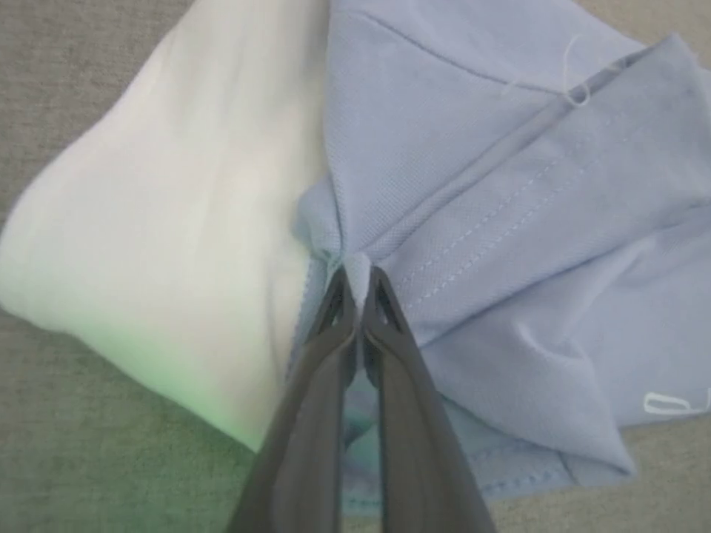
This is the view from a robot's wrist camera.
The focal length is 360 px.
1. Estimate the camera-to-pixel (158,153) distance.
Somewhere near 10.4 centimetres.
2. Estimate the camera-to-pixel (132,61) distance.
Somewhere near 11.2 centimetres.
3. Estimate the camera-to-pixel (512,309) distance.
Somewhere near 10.7 centimetres.
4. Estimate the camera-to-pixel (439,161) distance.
Somewhere near 12.2 centimetres.
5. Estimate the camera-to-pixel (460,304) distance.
Somewhere near 10.4 centimetres.
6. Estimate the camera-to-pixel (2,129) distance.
Somewhere near 9.6 centimetres.
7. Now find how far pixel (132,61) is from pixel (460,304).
Close to 13.0 centimetres.
